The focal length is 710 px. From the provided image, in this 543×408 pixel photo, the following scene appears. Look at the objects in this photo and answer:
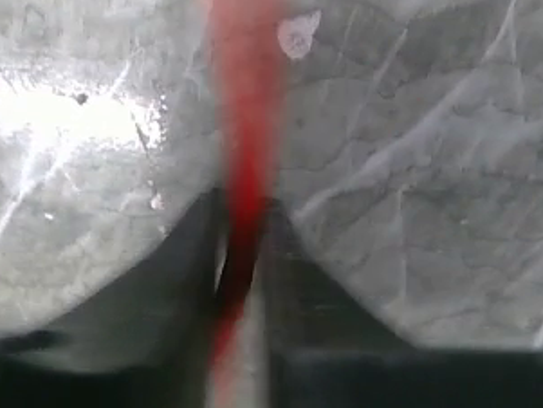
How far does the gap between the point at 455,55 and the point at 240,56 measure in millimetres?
43

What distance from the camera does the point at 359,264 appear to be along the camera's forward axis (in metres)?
0.161

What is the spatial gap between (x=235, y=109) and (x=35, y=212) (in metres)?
0.051

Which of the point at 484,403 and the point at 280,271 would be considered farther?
the point at 280,271

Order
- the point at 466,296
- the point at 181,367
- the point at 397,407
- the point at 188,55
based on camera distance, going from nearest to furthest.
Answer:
the point at 397,407 → the point at 181,367 → the point at 188,55 → the point at 466,296

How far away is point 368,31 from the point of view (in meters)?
0.138

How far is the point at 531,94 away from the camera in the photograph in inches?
5.63

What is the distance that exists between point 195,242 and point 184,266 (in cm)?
1.0

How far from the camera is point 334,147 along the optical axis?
149mm

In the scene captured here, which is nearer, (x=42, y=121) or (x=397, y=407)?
(x=397, y=407)

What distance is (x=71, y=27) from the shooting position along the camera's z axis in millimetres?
138

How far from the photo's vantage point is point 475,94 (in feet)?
0.470

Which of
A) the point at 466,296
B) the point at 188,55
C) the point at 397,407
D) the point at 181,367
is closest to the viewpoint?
the point at 397,407

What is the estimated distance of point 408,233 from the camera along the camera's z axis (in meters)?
0.158

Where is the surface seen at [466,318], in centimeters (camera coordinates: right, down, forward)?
(4.5, 2.6, 16.8)

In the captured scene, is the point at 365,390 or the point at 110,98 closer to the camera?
the point at 365,390

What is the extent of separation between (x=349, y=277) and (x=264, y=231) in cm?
4.7

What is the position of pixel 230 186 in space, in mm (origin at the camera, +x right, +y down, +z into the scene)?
(-9, -4, 153)

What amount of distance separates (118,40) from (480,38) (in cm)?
7.2

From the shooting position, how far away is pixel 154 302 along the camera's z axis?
90mm

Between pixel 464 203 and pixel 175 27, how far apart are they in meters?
0.072

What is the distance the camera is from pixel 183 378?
0.275 ft

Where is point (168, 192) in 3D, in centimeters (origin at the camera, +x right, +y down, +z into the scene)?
(-2.2, -0.3, 15.4)
